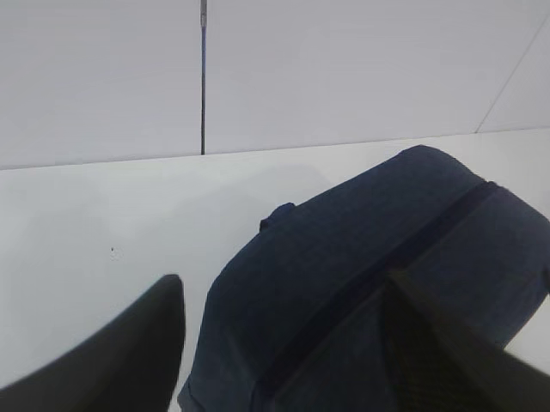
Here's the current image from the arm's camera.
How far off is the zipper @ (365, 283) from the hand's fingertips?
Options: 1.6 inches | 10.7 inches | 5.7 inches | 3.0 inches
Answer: 3.0 inches
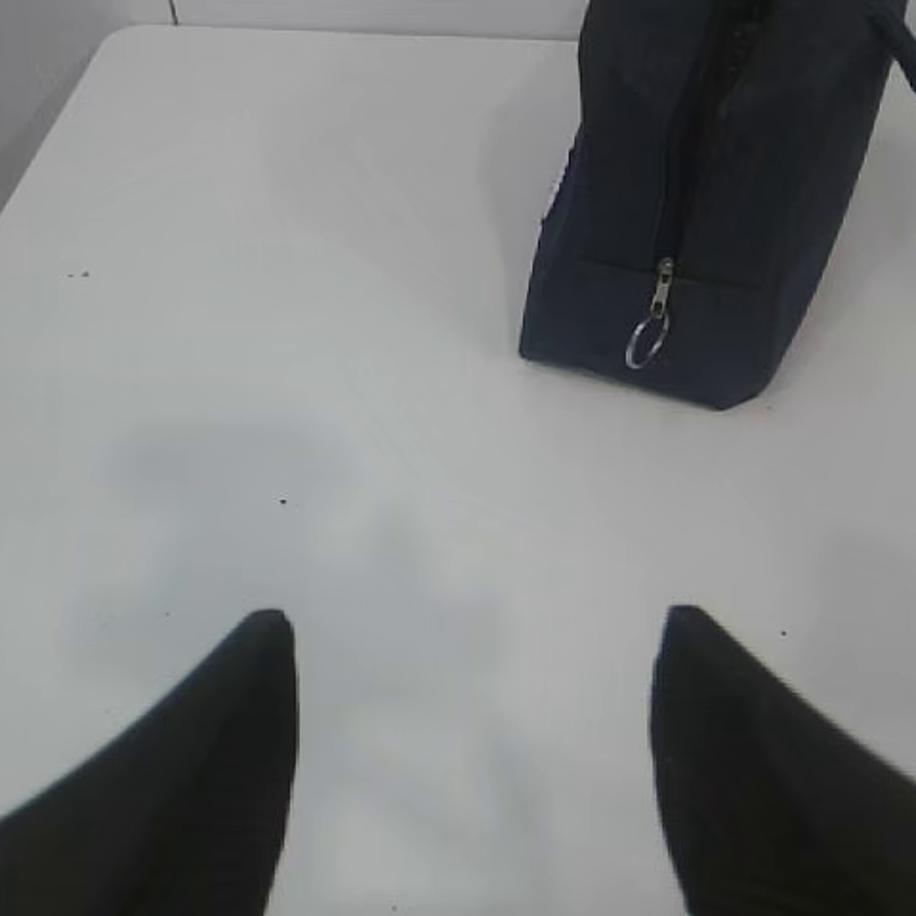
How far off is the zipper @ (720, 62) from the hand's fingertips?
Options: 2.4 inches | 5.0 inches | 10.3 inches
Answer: 10.3 inches
